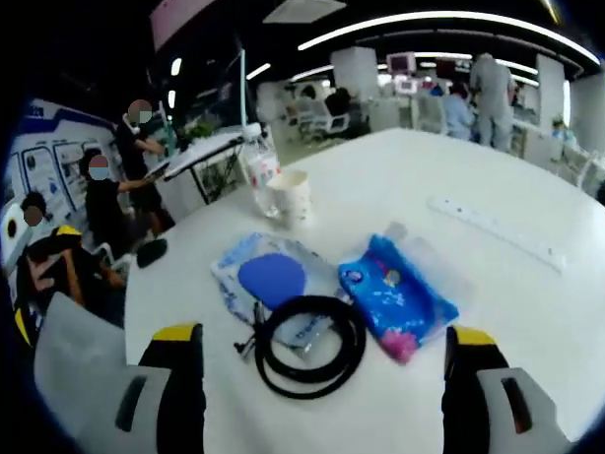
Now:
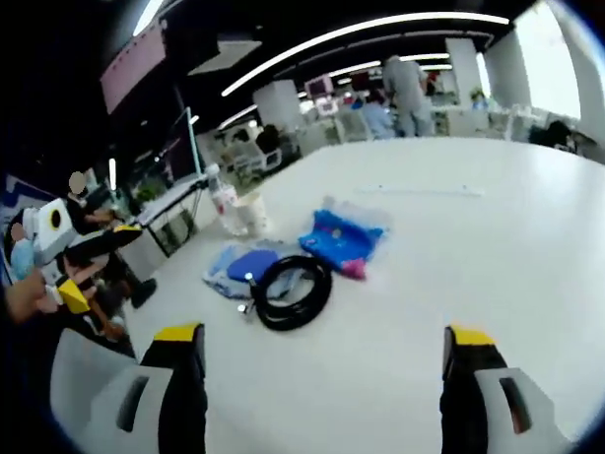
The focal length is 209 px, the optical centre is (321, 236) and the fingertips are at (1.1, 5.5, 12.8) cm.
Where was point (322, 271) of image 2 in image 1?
[355, 332]
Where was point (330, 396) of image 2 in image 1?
out of view
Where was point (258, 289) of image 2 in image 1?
[264, 327]
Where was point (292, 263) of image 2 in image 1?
[317, 306]
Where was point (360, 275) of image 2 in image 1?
[405, 358]
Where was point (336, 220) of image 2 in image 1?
[398, 258]
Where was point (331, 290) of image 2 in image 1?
[360, 363]
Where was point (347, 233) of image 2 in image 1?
[406, 284]
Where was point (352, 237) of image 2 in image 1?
[411, 294]
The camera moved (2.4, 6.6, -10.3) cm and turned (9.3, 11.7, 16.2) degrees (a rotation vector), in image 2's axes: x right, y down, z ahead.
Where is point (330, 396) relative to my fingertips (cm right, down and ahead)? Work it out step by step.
In image 1: out of view, so can't triangulate
Depth ≈ 14.8 cm
Right of the camera ≈ 0.8 cm
Down from the camera ≈ 14.5 cm
Offset = (right, down, depth) − fingertips = (0.8, 14.5, 14.8) − (1.1, 5.5, 12.8) = (-0.3, 9.0, 2.0) cm
Between the fingers? no
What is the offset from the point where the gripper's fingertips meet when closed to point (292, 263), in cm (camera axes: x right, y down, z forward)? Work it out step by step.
In image 1: (317, 306)
Lens distortion: small
Without the rotation = (317, 306) rotated by (-9.3, -11.7, -16.2) degrees = (299, 352)
Parallax in y = 352 − 263 = 89 px
Pixels from centre = 352 − 236 = 116 px
Depth = (focal length × move down − pixels from centre × move ahead) ÷ parallax = (209 × 6.6 − 116 × (-10.3)) ÷ 89 = (1379.4 − (-1194.8)) ÷ 89 = 2574.2 ÷ 89 = 28.9 cm
Right of the camera = (x − centre x) × depth ÷ focal length = (292 − 321) × 28.9 ÷ 209 = -4.0 cm
Down from the camera = (y − centre y) × depth ÷ focal length = (263 − 236) × 28.9 ÷ 209 = 3.7 cm
Offset = (right, down, depth) − fingertips = (-4.0, 3.7, 28.9) − (1.1, 5.5, 12.8) = (-5.1, -1.8, 16.1) cm
Between the fingers? no
